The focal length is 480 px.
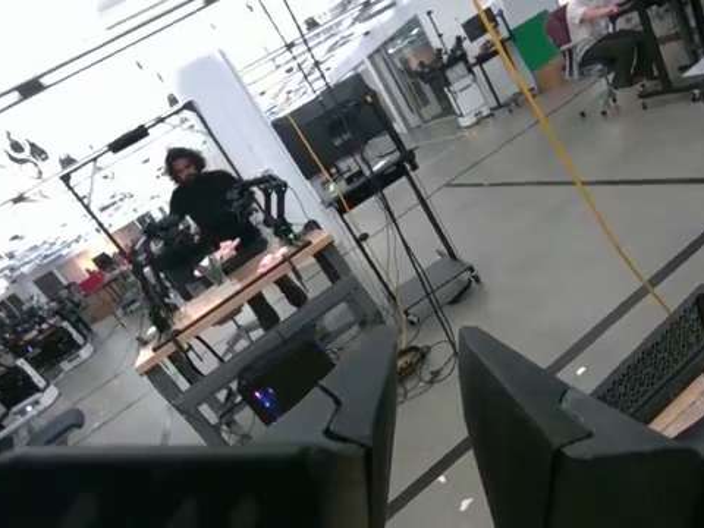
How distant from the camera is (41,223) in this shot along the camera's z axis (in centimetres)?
378.7

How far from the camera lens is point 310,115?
8.708 feet

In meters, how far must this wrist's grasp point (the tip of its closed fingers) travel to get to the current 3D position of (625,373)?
1.093

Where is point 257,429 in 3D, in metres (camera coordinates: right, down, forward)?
(-0.558, 0.983, 2.859)

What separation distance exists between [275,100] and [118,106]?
43.39 inches

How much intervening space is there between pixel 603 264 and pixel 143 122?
300.5cm

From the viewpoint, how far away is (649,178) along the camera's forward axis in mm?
3065

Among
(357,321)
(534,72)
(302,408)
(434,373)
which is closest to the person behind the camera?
(302,408)

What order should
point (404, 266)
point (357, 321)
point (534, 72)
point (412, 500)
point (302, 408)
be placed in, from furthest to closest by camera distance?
point (534, 72) > point (404, 266) > point (357, 321) > point (412, 500) > point (302, 408)

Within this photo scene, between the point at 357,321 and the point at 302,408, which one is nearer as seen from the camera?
the point at 302,408

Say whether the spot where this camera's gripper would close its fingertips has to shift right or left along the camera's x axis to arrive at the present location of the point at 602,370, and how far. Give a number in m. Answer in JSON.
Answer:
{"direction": "right", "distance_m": 1.020}

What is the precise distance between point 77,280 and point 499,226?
3.766 metres

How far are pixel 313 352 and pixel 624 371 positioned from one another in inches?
69.95

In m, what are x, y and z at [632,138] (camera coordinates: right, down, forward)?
(2.354, -1.052, 3.793)

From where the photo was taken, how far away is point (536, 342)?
2269 mm

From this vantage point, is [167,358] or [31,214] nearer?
[167,358]

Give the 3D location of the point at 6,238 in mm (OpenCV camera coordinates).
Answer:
(-2605, -193, 3769)

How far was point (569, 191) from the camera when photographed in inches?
140.31

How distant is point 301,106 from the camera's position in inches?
103.69

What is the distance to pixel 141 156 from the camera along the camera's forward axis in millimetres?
3189

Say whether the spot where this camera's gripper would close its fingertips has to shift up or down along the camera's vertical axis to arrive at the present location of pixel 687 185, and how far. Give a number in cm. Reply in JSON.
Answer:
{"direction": "up", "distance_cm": 50.4}

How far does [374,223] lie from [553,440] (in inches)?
160.91

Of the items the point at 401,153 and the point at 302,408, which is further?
the point at 401,153

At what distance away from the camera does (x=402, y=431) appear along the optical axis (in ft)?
7.412

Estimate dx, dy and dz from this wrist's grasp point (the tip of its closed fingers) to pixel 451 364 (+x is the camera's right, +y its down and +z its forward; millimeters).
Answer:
(515, 519, 2399)

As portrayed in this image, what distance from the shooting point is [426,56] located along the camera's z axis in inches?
216.63

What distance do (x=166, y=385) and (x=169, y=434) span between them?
115.3 centimetres
